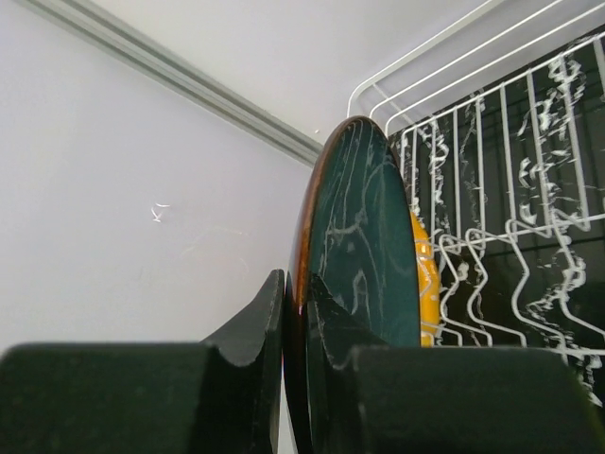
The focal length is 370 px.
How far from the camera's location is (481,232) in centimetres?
40.8

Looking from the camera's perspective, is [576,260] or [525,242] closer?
[576,260]

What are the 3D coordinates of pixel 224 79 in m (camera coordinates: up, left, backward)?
(0.208, 0.110, -0.508)

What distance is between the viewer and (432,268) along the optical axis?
407 millimetres

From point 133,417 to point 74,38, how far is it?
1.698ft

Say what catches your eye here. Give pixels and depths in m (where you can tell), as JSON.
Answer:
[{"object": "teal plate", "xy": [364, 256]}, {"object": "white wall", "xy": [124, 237], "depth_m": 0.406}, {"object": "orange plate", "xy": [425, 274], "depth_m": 0.402}]

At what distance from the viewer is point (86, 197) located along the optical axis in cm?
39.0

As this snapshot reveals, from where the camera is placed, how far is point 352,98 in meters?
0.509

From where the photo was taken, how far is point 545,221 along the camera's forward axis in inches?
14.23

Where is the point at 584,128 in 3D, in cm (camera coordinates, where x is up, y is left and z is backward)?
(10.2, -27.9, -36.2)

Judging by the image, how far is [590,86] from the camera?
0.370 metres

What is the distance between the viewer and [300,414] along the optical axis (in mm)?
101

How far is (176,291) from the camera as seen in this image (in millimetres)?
430

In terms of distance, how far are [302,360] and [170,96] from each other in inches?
18.42

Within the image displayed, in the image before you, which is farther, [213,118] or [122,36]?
[213,118]

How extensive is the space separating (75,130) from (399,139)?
0.428 m

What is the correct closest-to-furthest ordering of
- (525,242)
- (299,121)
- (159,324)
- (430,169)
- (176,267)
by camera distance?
(525,242)
(159,324)
(176,267)
(430,169)
(299,121)

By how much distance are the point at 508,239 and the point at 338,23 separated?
0.301 meters
